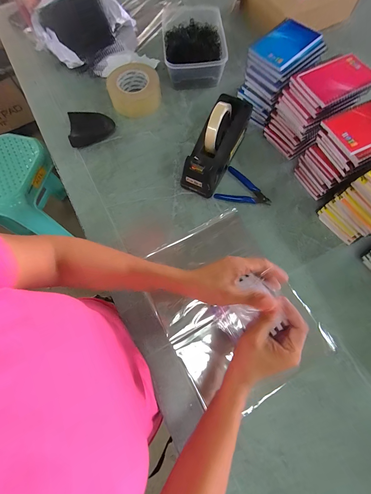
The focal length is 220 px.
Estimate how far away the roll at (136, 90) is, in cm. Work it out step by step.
Endpoints: (134, 62), (134, 118)
Actual span ≈ 14.7 cm
Apparent span = 118 - 62 = 56 px
Distance = focal length * actual span / apparent span = 220 * 14.7 / 56 = 57.8 cm
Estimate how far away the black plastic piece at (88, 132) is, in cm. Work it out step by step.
Endpoints: (70, 129), (115, 129)
Actual span ≈ 11.1 cm
Apparent span = 115 - 70 = 45 px
Distance = focal length * actual span / apparent span = 220 * 11.1 / 45 = 54.3 cm
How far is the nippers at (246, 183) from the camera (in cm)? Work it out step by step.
Endpoints: (213, 195), (270, 202)
Actual span ≈ 13.0 cm
Apparent span = sqrt((270 - 213)^2 + (202 - 195)^2) = 57 px
Distance = focal length * actual span / apparent span = 220 * 13.0 / 57 = 50.2 cm
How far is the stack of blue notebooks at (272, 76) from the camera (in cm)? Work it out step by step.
Endpoints: (322, 35), (251, 121)
Actual span ≈ 26.1 cm
Apparent span = sqrt((322 - 251)^2 + (121 - 35)^2) = 112 px
Distance = focal length * actual span / apparent span = 220 * 26.1 / 112 = 51.3 cm
